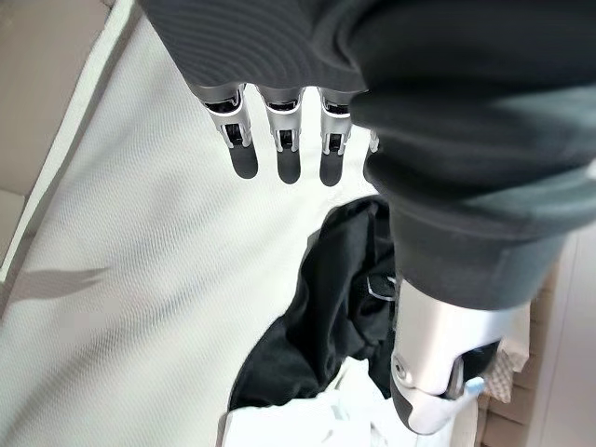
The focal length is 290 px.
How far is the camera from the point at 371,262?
293 mm

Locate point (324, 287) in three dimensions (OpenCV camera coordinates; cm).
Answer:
(2.0, 4.4, 26.3)

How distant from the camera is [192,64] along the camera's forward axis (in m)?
0.079

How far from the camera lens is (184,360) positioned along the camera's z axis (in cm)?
21.4

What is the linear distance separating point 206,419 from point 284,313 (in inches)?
3.93

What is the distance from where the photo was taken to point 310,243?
267 millimetres

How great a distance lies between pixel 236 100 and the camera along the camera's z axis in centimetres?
10.9

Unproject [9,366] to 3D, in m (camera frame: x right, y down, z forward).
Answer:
(-0.221, 0.096, 0.213)

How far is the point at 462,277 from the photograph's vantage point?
2.53 inches

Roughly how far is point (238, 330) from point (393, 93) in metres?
0.216

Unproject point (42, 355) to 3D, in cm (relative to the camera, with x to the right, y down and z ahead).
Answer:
(-19.2, 8.6, 21.0)

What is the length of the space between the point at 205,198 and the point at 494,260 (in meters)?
0.199

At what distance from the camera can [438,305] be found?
0.072 m

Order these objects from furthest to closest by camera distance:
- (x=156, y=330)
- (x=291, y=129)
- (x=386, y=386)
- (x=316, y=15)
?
(x=386, y=386)
(x=156, y=330)
(x=291, y=129)
(x=316, y=15)

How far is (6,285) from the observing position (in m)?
0.234

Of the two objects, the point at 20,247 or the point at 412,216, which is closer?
the point at 412,216

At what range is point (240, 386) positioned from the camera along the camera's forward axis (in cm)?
23.3

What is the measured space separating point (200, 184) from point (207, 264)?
2.38 inches

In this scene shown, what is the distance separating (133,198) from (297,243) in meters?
0.133

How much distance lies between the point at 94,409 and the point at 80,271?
9.8 centimetres

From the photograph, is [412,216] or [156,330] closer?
[412,216]

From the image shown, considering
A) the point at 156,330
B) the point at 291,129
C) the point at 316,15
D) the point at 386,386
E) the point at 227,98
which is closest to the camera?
the point at 316,15

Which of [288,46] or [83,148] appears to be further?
[83,148]
